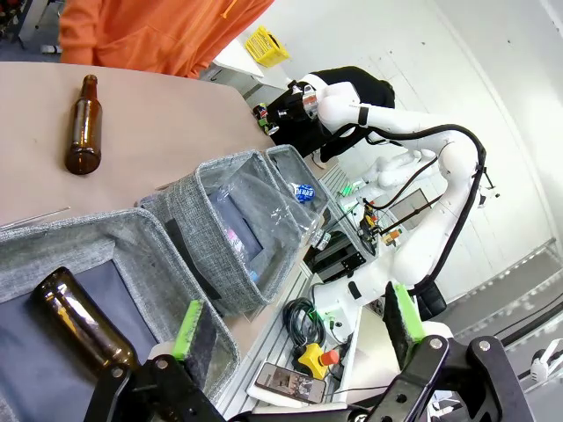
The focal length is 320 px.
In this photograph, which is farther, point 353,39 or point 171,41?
point 353,39

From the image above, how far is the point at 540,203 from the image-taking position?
2.61 meters

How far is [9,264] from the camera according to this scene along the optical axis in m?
0.23

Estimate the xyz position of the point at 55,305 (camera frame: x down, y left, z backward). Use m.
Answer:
(0.084, 0.213, -0.239)

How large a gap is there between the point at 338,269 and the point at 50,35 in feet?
8.72

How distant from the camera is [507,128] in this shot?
2.59 metres

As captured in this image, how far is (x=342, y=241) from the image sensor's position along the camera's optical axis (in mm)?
2159

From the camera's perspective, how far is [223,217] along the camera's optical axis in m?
0.61

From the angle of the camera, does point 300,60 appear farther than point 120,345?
Yes

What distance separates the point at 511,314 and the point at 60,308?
3384 millimetres

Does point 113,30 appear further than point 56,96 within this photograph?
Yes

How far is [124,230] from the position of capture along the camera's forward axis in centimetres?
35.7

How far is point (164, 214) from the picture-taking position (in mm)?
418

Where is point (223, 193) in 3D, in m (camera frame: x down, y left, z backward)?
(-0.046, 0.121, -0.649)

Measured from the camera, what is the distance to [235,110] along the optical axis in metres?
0.99

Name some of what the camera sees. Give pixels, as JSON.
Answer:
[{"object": "blue can", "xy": [304, 190]}]

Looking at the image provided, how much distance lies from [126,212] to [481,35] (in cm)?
328.0

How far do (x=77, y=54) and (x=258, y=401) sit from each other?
85.9 cm
